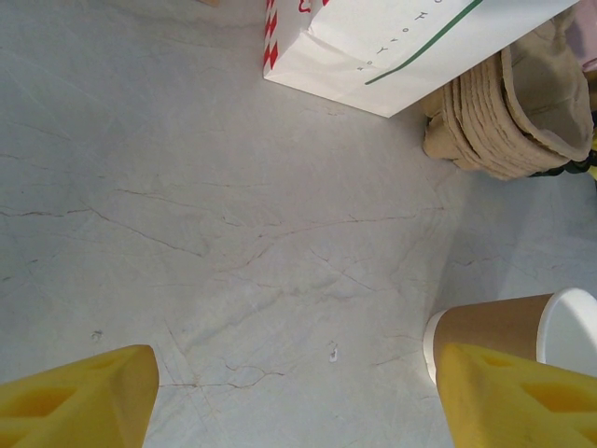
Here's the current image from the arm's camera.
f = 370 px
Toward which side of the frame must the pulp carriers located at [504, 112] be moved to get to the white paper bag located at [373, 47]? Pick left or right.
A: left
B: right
A

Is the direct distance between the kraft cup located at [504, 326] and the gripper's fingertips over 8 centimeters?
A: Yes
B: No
A

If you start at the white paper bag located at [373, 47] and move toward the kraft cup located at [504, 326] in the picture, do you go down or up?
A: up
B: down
B

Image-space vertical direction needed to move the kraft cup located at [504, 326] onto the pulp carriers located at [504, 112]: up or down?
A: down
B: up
B

